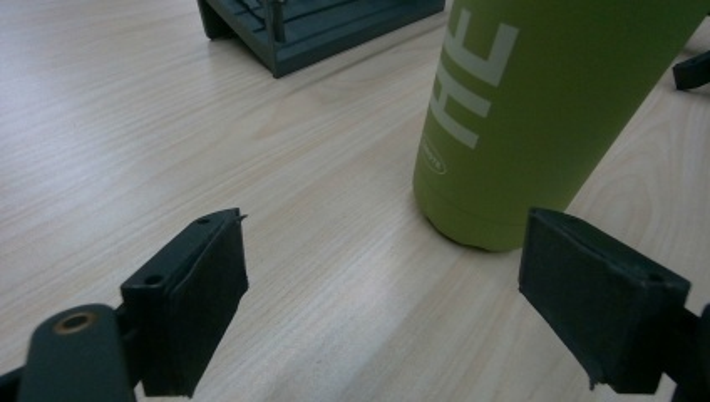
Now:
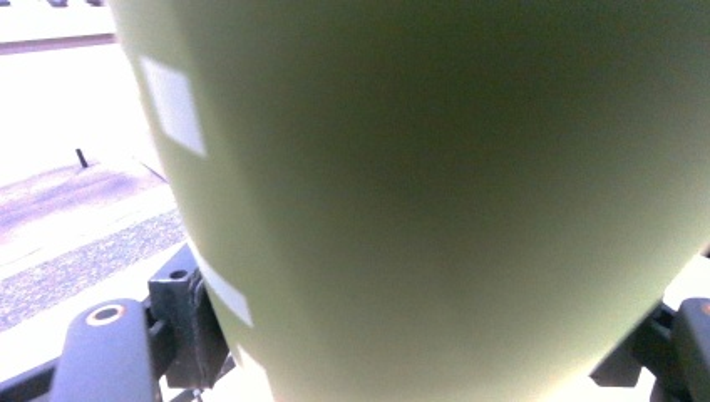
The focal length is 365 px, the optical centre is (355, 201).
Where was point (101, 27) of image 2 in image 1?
out of view
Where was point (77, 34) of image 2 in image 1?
out of view
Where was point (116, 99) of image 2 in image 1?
out of view
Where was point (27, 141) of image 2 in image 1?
out of view
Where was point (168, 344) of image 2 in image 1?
on the gripper
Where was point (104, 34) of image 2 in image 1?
out of view
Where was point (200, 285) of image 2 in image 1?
on the gripper
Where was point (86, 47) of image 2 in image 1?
out of view
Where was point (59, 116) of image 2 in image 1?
out of view
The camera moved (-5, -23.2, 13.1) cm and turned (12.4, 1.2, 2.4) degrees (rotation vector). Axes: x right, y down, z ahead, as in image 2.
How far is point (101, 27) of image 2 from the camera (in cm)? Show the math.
Same point in image 1: out of view, so can't triangulate
Depth ≈ 114.4 cm
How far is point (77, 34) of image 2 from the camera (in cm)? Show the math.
Same point in image 1: out of view, so can't triangulate
Depth ≈ 111.0 cm
